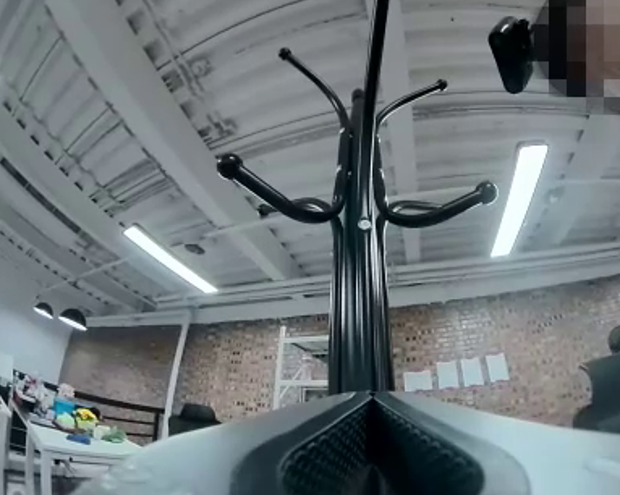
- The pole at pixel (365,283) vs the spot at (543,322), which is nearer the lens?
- the pole at pixel (365,283)
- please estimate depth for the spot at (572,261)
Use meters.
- about 1.81 m
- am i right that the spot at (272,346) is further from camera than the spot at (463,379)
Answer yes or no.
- yes
